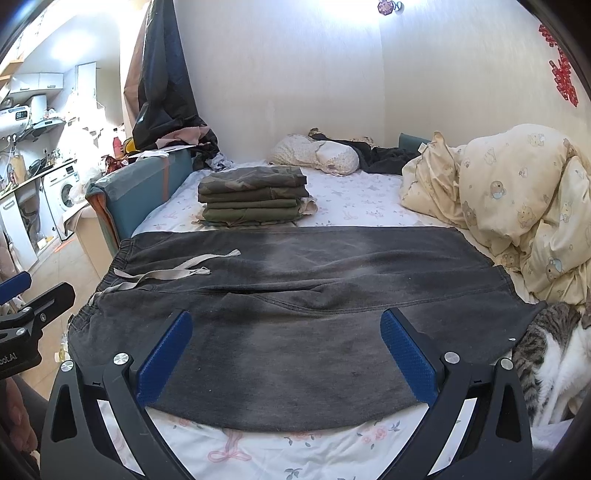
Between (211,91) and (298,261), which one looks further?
(211,91)

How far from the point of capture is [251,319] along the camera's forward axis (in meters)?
0.343

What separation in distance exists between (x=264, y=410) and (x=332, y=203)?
0.660 m

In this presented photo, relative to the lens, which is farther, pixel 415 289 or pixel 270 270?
pixel 270 270

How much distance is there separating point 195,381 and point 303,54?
187.4 cm

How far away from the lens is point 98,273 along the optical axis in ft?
2.566

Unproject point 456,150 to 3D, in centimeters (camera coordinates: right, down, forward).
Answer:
(57.7, -32.6, 56.5)

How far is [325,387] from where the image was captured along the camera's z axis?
0.244m

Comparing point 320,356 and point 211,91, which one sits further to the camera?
point 211,91

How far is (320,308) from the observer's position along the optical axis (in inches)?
14.21

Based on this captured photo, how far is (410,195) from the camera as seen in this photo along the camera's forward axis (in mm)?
678

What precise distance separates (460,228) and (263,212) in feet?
2.017

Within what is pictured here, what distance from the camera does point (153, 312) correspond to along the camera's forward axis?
33.6cm

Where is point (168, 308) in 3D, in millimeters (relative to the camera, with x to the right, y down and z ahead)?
(-202, 107, 340)

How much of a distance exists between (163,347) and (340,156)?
1220 mm

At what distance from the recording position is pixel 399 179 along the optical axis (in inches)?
40.47

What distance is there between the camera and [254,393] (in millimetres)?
239
